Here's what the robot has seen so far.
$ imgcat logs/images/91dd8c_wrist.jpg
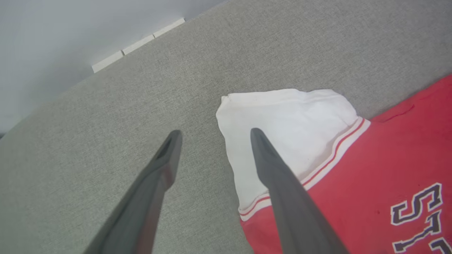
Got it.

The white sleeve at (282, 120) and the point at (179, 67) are 143 millimeters apart.
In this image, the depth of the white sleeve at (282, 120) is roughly 192 millimeters.
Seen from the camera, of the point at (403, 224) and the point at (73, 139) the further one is the point at (73, 139).
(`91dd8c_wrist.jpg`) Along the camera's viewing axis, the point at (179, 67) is 223 millimeters out.
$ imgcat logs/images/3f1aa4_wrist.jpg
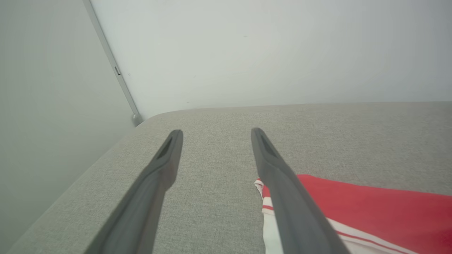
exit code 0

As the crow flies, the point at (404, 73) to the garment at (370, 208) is 562 millimeters.
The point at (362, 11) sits 461 millimeters from the camera.
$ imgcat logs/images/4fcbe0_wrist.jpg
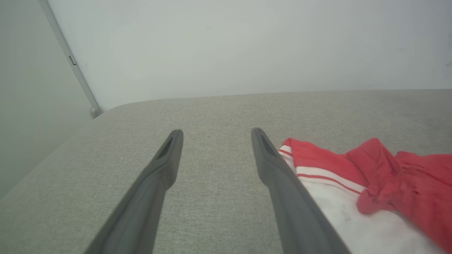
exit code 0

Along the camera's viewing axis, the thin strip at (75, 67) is 686 millimeters out.
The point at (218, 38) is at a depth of 593 millimeters.
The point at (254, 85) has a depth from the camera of 672 millimeters.
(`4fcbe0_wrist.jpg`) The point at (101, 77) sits 717 millimeters from the camera.
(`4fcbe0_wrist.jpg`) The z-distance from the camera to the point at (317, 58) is 598 millimeters.
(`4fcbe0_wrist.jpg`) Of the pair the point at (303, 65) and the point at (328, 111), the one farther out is the point at (303, 65).
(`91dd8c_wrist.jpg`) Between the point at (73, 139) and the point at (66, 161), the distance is 30 millimeters.
